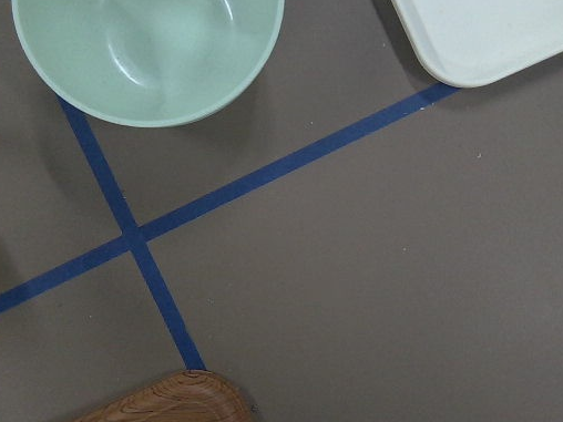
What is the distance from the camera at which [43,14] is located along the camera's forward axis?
264mm

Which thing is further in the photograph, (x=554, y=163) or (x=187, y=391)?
(x=554, y=163)

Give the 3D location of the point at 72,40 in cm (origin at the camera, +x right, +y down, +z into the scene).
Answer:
(-11.3, -9.2, 27.8)

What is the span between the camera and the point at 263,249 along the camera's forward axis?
307 mm

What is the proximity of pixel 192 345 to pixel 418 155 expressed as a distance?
0.176m

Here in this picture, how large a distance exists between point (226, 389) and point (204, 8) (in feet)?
0.724

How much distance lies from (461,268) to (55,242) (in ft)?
0.793

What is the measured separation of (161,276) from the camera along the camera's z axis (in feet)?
0.999

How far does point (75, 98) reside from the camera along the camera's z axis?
9.91 inches

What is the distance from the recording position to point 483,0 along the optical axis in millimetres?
314

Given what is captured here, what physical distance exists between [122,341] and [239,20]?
0.197 m

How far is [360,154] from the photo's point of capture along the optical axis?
12.23 inches

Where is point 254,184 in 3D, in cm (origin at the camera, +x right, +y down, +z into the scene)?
(-1.6, -1.6, 30.8)

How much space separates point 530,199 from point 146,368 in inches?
9.88

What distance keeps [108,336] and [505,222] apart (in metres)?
0.247

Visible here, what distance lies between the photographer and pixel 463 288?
1.013 ft

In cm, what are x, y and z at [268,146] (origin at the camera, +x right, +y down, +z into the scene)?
(-0.8, -3.9, 30.9)

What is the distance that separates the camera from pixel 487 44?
312 millimetres

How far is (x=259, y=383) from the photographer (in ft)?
0.995
